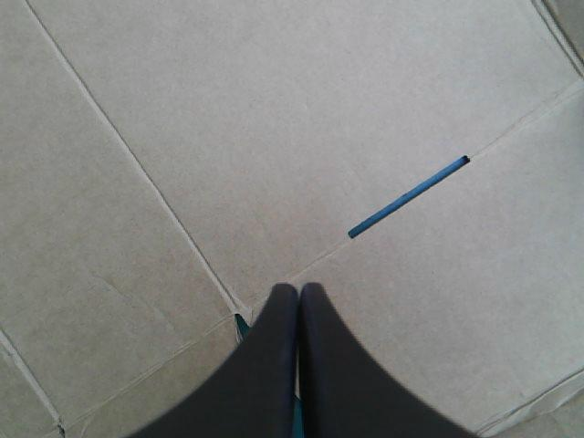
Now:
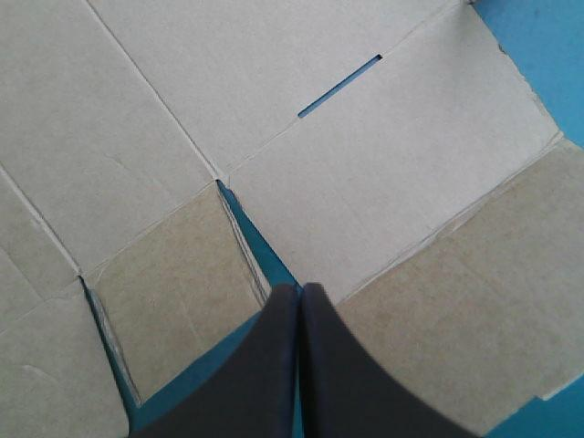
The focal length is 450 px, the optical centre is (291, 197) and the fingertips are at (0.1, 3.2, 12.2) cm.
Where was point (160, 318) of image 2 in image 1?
out of view
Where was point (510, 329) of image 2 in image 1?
out of view
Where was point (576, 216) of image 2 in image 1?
out of view
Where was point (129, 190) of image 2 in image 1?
[122, 321]
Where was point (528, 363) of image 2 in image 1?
out of view
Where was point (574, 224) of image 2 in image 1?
out of view
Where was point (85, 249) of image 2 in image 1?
[66, 393]
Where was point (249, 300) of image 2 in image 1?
out of view
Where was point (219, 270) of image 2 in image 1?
out of view
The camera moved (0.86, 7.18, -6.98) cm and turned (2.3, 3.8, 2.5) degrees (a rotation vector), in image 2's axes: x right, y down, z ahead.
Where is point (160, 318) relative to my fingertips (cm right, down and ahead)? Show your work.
In image 1: out of view, so can't triangulate
Depth by eye ≈ 25.7 cm
Right of the camera = (x − centre x) × depth ÷ focal length = (160 − 291) × 25.7 ÷ 450 = -7.5 cm
Down from the camera = (y − centre y) × depth ÷ focal length = (318 − 197) × 25.7 ÷ 450 = 6.9 cm
From the fingertips = (right, down, depth) − fingertips = (-7.5, 6.9, 25.7) − (0.1, 3.2, 12.2) = (-7.6, 3.7, 13.5) cm
Between the fingers? no
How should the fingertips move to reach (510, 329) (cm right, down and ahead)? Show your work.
In image 1: out of view, so can't triangulate
Depth by eye ≈ 24.6 cm
Right of the camera = (x − centre x) × depth ÷ focal length = (510 − 291) × 24.6 ÷ 450 = 12.0 cm
Down from the camera = (y − centre y) × depth ÷ focal length = (329 − 197) × 24.6 ÷ 450 = 7.2 cm
From the fingertips = (right, down, depth) − fingertips = (12.0, 7.2, 24.6) − (0.1, 3.2, 12.2) = (11.9, 4.0, 12.4) cm
Between the fingers? no
